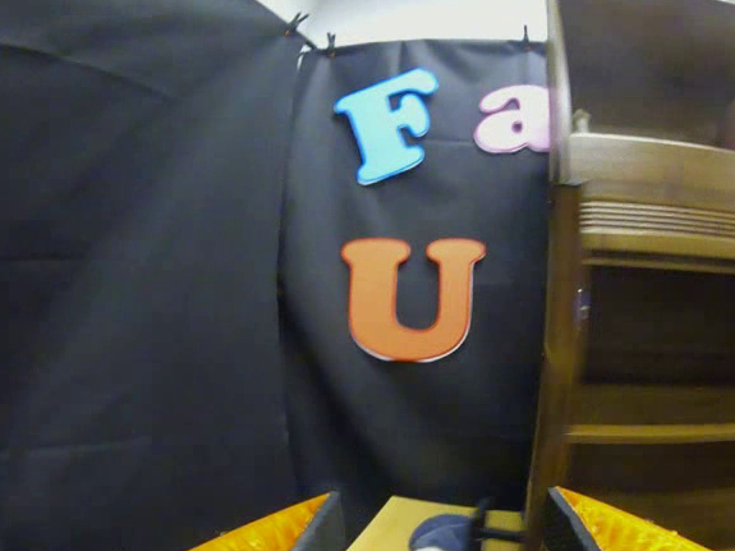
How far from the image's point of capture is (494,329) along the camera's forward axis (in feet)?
2.681

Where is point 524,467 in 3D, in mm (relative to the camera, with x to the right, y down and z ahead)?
(329, 476, 752)

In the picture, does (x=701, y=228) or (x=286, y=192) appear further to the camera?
(x=286, y=192)

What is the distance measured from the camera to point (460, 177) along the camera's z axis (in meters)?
0.885

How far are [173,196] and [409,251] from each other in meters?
0.517

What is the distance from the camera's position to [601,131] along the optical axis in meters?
0.703

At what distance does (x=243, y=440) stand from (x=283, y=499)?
0.221 m

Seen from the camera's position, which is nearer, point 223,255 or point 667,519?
point 667,519

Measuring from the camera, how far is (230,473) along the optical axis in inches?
28.79

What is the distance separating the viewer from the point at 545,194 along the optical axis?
81.4 cm

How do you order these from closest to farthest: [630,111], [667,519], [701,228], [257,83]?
[701,228] < [667,519] < [630,111] < [257,83]

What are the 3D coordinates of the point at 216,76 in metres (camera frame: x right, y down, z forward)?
(-0.348, -0.488, 0.749)

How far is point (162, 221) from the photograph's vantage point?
2.223ft

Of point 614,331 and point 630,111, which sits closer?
point 614,331

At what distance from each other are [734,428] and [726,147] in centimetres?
64.7

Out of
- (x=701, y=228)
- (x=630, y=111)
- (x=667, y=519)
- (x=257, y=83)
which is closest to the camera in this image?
(x=701, y=228)

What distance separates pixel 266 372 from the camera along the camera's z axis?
2.840ft

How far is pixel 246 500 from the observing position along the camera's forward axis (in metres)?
0.743

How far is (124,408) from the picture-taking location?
1.879 feet

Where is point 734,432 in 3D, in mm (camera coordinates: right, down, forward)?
(392, 189, 278)

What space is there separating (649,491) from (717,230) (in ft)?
1.969

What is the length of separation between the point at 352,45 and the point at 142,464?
4.101 feet

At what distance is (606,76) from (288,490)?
4.224 ft
